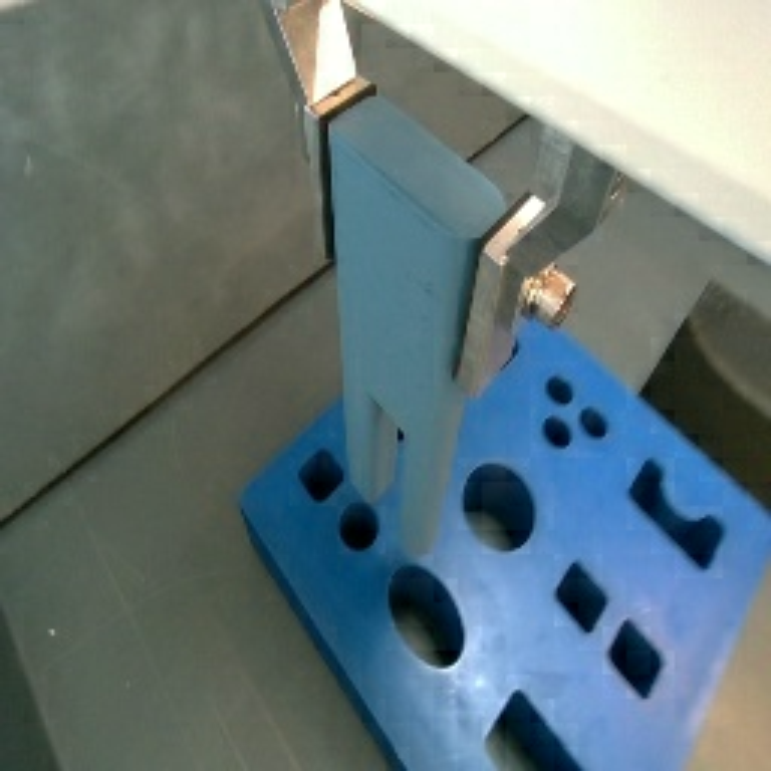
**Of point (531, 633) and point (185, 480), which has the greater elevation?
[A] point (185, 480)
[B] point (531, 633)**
B

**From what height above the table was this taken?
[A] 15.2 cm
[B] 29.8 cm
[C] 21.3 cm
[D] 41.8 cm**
B

